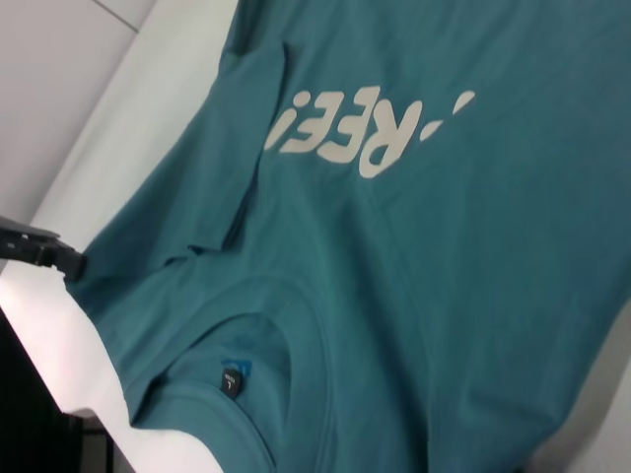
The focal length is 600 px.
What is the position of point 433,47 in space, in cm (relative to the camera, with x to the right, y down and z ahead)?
(6.6, -11.2, 35.2)

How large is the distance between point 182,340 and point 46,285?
0.331m

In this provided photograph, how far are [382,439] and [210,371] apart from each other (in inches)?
5.88

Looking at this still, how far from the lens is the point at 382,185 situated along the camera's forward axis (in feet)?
1.080

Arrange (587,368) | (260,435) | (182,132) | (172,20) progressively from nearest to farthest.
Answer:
(587,368) < (260,435) < (182,132) < (172,20)

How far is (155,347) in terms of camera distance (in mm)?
429

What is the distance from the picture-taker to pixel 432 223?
11.45 inches

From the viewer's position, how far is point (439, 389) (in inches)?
9.68

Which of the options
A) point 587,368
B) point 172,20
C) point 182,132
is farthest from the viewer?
point 172,20

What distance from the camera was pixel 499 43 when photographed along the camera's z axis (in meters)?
0.312

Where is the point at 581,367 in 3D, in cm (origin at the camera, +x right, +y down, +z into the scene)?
(9.1, 4.5, 21.2)

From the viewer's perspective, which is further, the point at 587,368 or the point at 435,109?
the point at 435,109

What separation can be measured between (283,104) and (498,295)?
0.255 meters

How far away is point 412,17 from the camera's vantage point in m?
0.382

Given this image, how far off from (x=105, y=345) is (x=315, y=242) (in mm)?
232

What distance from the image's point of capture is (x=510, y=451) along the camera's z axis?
21.7 centimetres

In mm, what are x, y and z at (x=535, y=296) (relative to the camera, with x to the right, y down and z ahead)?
(84, 22, 235)

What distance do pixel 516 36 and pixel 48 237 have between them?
39.0cm

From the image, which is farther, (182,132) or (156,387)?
(182,132)

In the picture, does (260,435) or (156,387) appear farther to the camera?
(156,387)

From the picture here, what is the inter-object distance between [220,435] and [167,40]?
22.21 inches

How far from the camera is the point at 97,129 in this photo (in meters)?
0.797

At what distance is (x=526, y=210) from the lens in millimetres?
255
